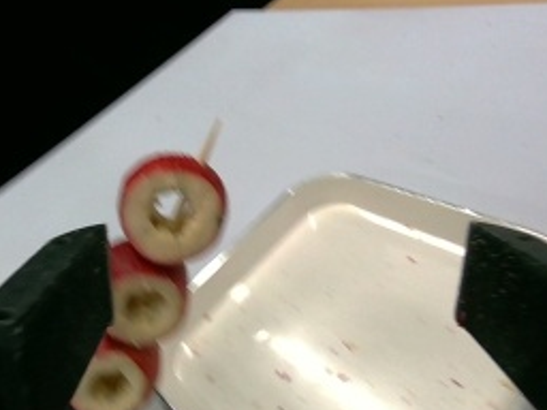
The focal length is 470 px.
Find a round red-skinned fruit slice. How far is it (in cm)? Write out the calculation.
Location: (159, 178)
Endpoints: (173, 154), (173, 263)
Size in pixels = 263 - 154 = 109 px
Physical size ~ 3.0 cm
Distance = focal length * physical size / size in pixels = 470 * 3.0 / 109 = 12.9 cm
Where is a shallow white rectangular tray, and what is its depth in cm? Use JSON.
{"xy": [330, 376], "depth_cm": 19.6}
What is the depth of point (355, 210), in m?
0.259
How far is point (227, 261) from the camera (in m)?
0.253
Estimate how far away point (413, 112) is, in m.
0.304
